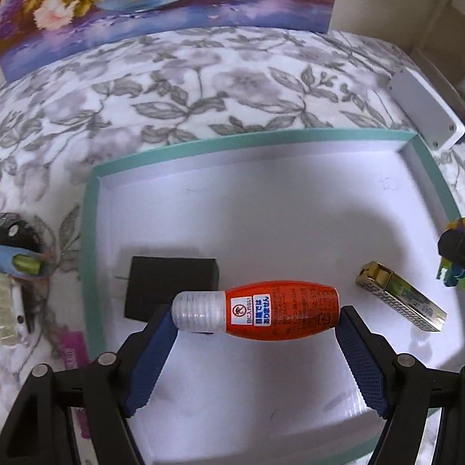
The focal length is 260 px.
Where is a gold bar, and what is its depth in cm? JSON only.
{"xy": [401, 301], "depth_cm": 15.1}
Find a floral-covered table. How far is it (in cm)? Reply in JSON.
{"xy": [207, 67], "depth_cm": 24.2}
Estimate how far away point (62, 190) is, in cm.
17.7
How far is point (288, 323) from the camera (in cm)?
10.5
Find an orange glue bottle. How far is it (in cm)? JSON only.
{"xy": [274, 311], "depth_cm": 10.5}
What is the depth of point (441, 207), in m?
0.193
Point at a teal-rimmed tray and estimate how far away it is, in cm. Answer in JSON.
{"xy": [249, 139], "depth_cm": 17.8}
